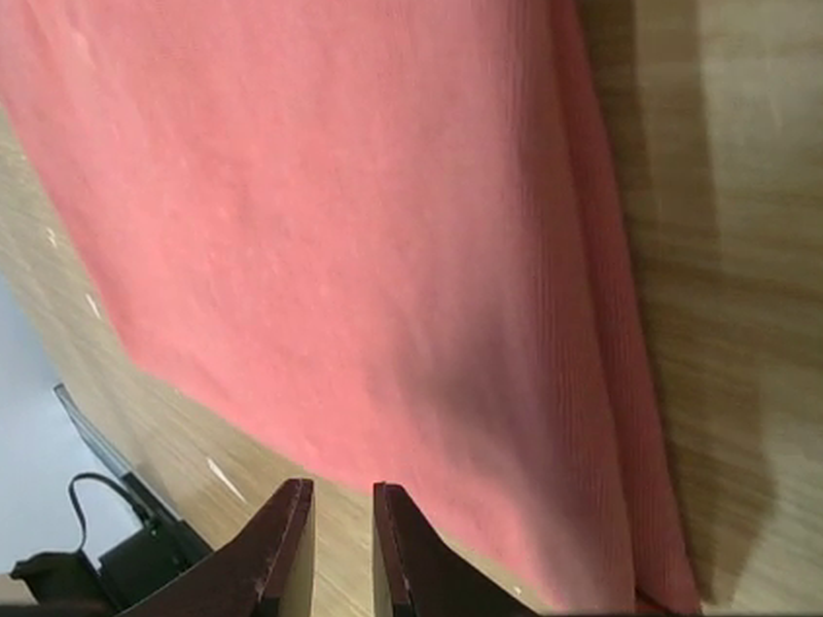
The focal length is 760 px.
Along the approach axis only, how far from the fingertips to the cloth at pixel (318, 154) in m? 0.036 m
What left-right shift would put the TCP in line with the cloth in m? 0.003 m left
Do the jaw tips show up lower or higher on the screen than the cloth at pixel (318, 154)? lower
